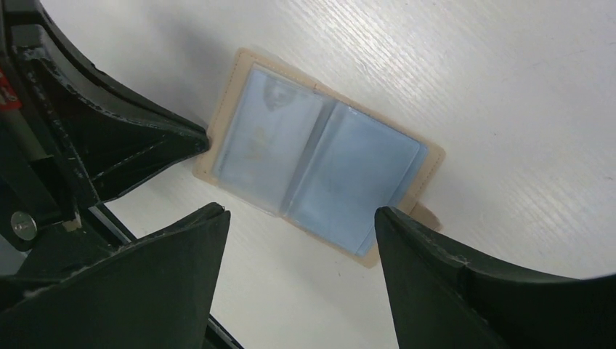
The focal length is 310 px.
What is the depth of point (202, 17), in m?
0.230
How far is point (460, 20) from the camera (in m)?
0.195
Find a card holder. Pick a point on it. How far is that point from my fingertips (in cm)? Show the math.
Where the fingertips would meet: at (300, 211), depth ≈ 14.9 cm
Card holder: at (309, 156), depth ≈ 23.4 cm
Ahead = object depth − fingertip depth = 23.4 − 14.9 = 8.5 cm
Right of the fingertips ≈ 0.5 cm
Down from the fingertips ≈ -3.0 cm
Distance = √(ahead² + right² + down²) = √(8.5² + 0.5² + (-3.0)²) = 9.0 cm
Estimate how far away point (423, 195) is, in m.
0.223
